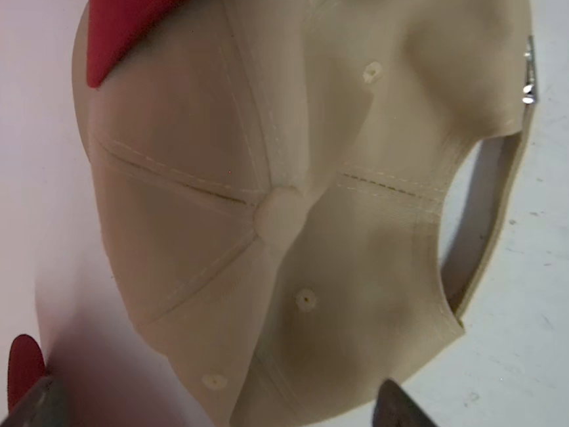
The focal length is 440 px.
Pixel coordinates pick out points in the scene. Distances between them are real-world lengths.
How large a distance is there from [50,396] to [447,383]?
0.17 meters

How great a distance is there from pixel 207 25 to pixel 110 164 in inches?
2.15

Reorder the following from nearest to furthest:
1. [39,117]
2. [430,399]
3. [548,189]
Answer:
[548,189] < [430,399] < [39,117]

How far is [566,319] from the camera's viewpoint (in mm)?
183

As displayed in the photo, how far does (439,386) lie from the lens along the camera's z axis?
211mm

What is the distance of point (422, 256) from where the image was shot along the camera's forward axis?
18.4 cm

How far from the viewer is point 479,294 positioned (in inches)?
7.65

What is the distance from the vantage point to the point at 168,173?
130 mm

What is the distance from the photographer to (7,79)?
0.33 metres

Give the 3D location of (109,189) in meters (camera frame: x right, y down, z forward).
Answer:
(-0.059, -0.008, 0.142)

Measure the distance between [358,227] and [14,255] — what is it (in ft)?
1.04

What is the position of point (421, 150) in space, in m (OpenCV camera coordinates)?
(0.052, -0.024, 0.181)

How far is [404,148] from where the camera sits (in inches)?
7.18

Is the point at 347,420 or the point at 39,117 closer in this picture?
the point at 347,420

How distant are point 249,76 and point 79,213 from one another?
0.24m

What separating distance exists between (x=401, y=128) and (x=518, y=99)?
3.9 centimetres

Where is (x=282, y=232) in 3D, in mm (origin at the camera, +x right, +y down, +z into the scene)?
(-1, 5, 133)

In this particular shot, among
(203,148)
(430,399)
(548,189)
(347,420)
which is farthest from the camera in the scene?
(347,420)

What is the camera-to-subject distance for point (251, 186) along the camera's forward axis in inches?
4.91

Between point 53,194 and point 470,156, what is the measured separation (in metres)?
0.29

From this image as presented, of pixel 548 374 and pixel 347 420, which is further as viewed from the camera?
pixel 347 420

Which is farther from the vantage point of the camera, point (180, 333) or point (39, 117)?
point (39, 117)

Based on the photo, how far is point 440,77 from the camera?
0.535 ft
